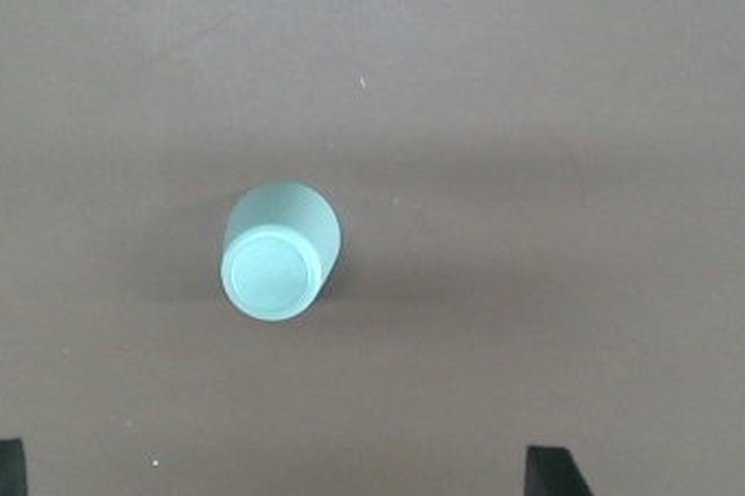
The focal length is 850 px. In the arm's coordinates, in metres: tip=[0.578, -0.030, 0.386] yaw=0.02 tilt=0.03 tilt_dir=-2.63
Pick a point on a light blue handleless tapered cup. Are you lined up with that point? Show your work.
Light blue handleless tapered cup: pixel (282, 228)
Going straight down, the gripper lands at: (331, 171)
Gap right in the picture: about -0.025 m
Gap up in the picture: about -0.019 m
Picture right, in the arm's axes = (cos(yaw), sin(yaw)) = (cos(0.02), sin(0.02)) = (1.000, 0.020)
Picture up, in the arm's axes = (-sin(yaw), cos(yaw)) = (-0.020, 1.000)
Move = gap right * picture right + gap up * picture up = -0.025 * (1.000, 0.020) + (-0.019) * (-0.020, 1.000) = (-0.025, -0.019) m
New position = tip + move = (0.578, -0.030) + (-0.025, -0.019) = (0.553, -0.049) m
Distance to move = sqrt((-0.025)^2 + (-0.019)^2) = 0.031 m
Lined up (within 0.02 m)? 0.031 >= 0.02, so no
